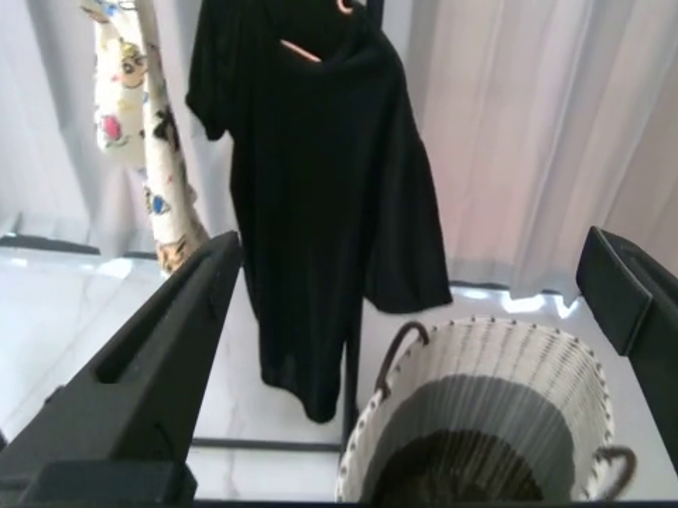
Between the spot at pixel (16, 44) and the spot at pixel (19, 246), what's the distance? I need it in meters.
Answer:
0.71 m.
What's the depth of the spot at pixel (547, 83) in this frame? I need it in meters.
Answer:
1.19 m.
distance camera the spot at pixel (444, 174)
I need it in meters.
Answer:
1.38 m.
depth check: the spot at pixel (19, 246) vs the spot at pixel (16, 44), which is farther
Answer:
The spot at pixel (19, 246).
